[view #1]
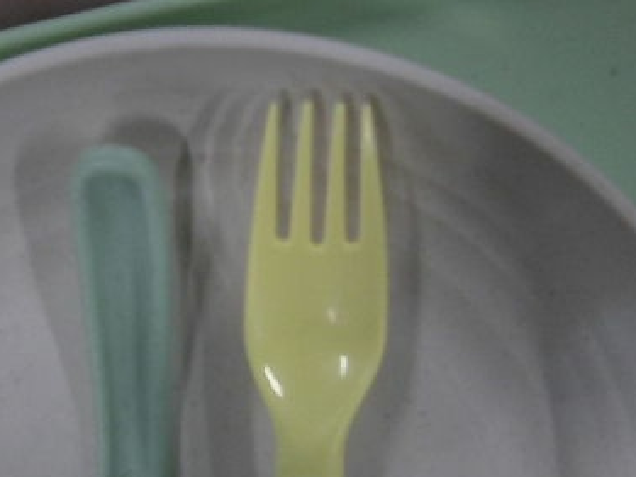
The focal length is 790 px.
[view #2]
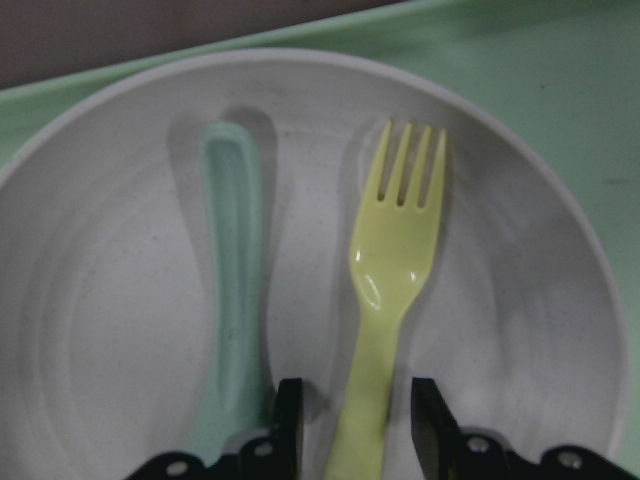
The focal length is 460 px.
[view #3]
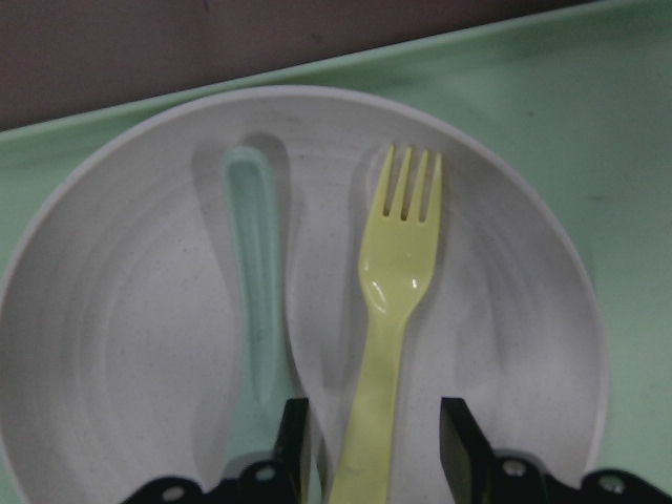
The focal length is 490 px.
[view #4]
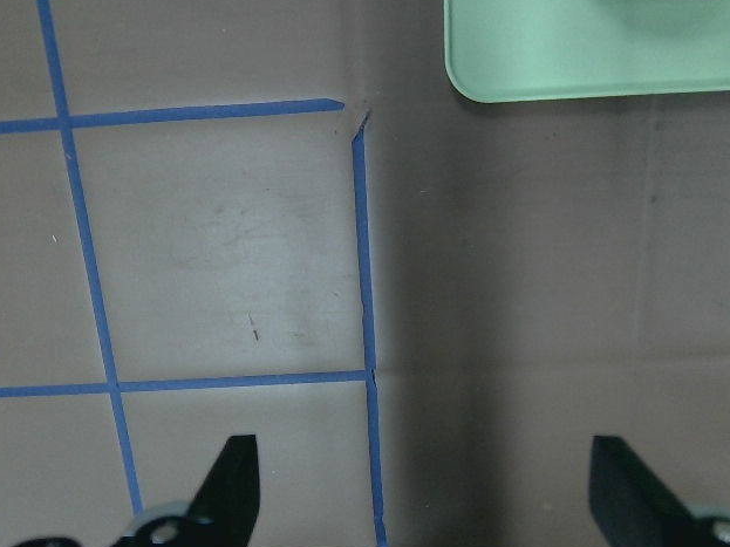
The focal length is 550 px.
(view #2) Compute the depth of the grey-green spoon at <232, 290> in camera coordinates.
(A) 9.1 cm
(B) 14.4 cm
B
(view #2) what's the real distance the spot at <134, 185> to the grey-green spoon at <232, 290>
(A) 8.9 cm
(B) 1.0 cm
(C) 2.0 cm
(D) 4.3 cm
D
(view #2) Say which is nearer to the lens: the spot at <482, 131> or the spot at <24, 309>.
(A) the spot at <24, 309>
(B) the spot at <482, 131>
B
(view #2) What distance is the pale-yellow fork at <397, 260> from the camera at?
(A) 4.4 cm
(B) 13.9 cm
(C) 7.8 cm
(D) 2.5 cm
B
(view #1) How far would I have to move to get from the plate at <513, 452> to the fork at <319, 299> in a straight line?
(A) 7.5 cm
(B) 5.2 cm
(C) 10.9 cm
B
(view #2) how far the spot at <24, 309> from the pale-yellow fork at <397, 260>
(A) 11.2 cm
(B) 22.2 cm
A
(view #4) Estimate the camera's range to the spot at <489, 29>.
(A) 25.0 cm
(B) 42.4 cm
B
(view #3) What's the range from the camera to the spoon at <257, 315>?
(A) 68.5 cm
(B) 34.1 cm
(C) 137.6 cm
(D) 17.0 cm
D
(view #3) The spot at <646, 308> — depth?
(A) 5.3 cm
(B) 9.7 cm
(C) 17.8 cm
C
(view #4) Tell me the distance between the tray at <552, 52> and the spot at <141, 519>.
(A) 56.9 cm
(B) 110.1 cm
A
